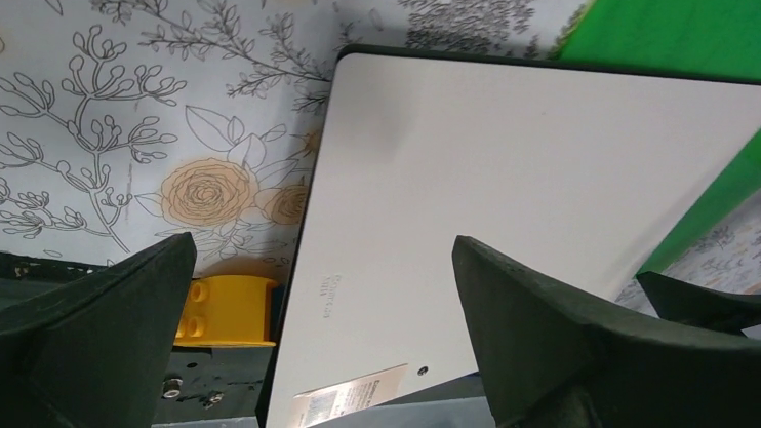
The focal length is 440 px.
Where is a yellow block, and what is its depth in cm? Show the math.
Position in the image: (225, 310)
Edge pixels: (226, 275), (226, 346)
Span in pixels = 346 - 275 = 71 px
Real span ≈ 3.3 cm
Distance from the camera = focal length × real span / span in pixels = 440 × 3.3 / 71 = 20.5 cm
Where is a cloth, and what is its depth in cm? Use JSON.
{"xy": [46, 90], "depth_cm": 13.6}
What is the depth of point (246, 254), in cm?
22.1
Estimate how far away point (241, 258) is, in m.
0.222
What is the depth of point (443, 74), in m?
0.163
